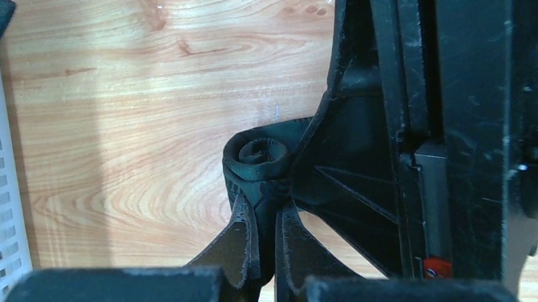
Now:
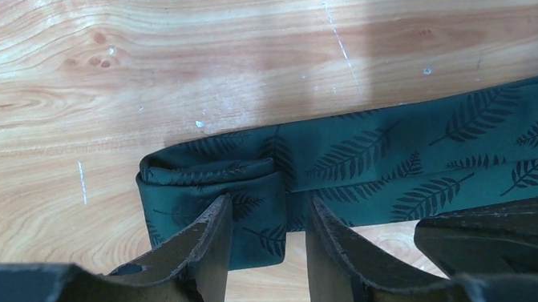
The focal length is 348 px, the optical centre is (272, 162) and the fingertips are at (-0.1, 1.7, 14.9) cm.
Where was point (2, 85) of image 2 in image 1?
[219, 31]
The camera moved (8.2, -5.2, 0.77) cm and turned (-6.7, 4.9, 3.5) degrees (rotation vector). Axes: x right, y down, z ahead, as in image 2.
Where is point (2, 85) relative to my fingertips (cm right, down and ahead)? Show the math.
Match in image 1: (219, 31)
Lens distortion: small
Without the rotation = (219, 31) rotated by (6.7, -4.9, -3.5) degrees = (174, -16)
Disparity in x = 174 - 2 = 172 px
Pixels from centre = 174 - 272 = -98 px
Depth = (focal length * move right - pixels from centre * move ahead) / disparity = (348 * 8.2 - (-98) * 0.77) / 172 = (2853.6 - (-75.46)) / 172 = 2929.06 / 172 = 17.0 cm
Right of the camera ≈ -13.4 cm
Down from the camera ≈ -3.8 cm
From the fingertips = (right, down, depth) - fingertips = (-13.4, -3.8, 17.0) - (-0.1, 1.7, 14.9) = (-13.3, -5.5, 2.1) cm
Would the fingertips close on that exact spot? no
